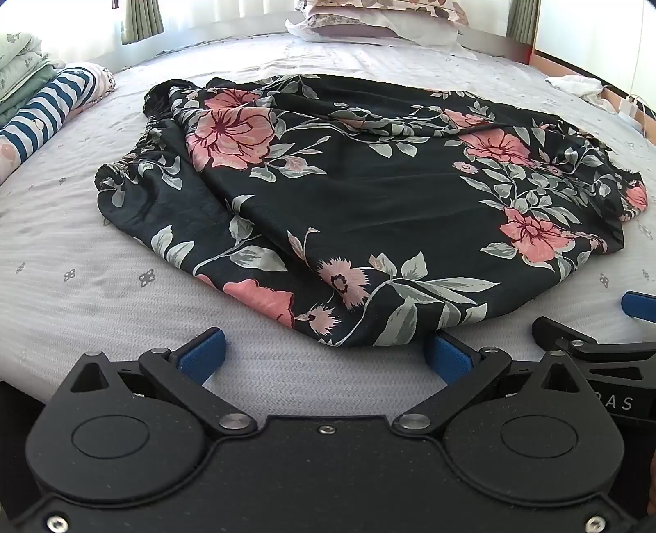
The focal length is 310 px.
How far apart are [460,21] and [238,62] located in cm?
93.5

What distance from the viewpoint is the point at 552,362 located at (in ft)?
0.231

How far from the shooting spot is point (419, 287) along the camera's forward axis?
15.3cm

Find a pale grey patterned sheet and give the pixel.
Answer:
(61, 245)

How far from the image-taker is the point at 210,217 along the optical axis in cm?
20.0

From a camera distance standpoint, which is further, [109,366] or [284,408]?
[284,408]

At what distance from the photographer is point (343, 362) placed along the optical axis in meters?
0.139

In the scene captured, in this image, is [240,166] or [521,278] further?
[240,166]

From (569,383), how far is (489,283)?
10.7 cm

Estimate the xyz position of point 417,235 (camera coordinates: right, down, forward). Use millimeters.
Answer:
(60, -15, 198)

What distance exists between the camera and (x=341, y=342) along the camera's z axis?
0.137m

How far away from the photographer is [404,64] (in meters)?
0.691

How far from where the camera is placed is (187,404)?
0.200ft

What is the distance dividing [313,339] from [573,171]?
38.7 centimetres

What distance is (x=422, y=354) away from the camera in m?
0.140

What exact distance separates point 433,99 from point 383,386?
17.14 inches

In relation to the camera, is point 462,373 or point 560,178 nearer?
point 462,373

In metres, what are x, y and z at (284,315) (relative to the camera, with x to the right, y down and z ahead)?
(-0.021, 0.029, 0.149)
